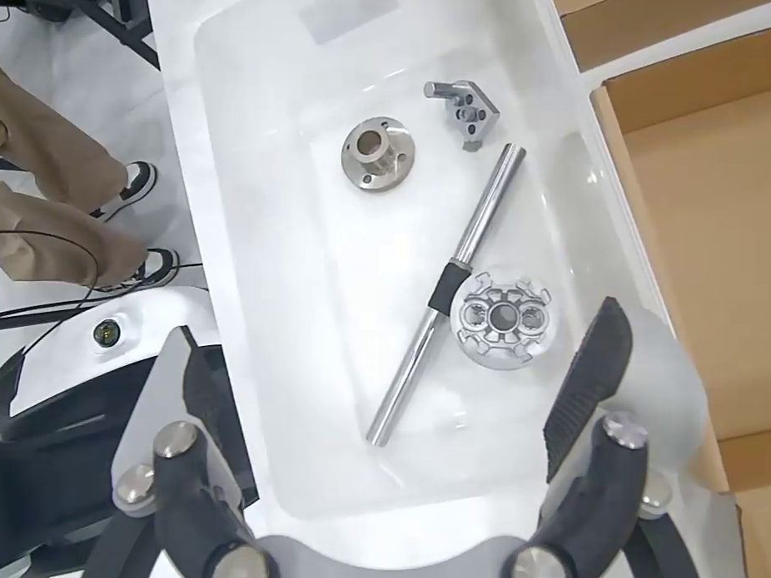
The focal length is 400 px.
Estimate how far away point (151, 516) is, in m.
0.07
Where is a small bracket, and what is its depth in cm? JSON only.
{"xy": [469, 113], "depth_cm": 27.8}
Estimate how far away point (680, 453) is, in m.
0.08
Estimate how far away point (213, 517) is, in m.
0.07
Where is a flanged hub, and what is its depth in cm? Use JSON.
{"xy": [370, 155], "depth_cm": 29.5}
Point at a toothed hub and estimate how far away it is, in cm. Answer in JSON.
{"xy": [504, 318], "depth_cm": 22.5}
